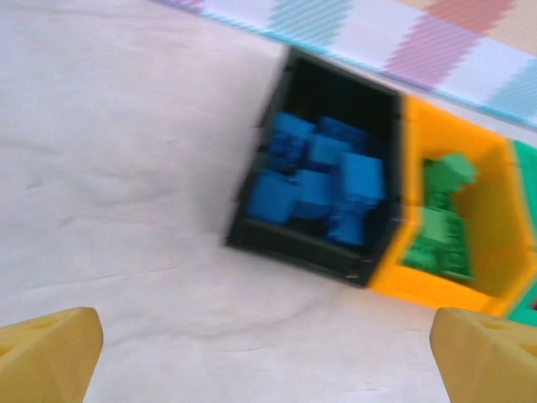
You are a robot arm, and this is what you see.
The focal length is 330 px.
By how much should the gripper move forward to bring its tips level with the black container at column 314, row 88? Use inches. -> 10.4 inches.
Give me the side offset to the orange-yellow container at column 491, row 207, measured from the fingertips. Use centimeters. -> 21.5 centimeters to the right.
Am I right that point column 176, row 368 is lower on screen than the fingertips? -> Yes.
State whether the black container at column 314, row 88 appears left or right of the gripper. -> Right.
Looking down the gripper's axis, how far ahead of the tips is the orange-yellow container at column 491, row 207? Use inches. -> 8.1 inches.
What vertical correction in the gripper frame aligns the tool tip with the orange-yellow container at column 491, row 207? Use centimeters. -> 6.7 centimeters down.
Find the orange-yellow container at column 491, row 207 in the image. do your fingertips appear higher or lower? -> Lower.
